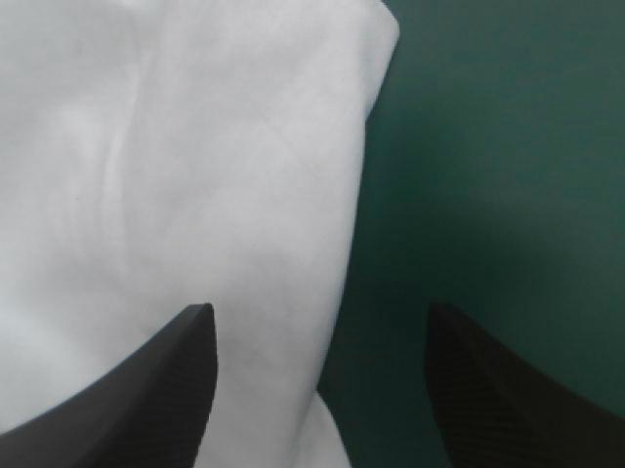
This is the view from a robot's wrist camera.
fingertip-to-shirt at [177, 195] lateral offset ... Left 46 millimeters
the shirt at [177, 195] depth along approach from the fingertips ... 47 millimeters
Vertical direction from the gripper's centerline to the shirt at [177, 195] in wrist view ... Up
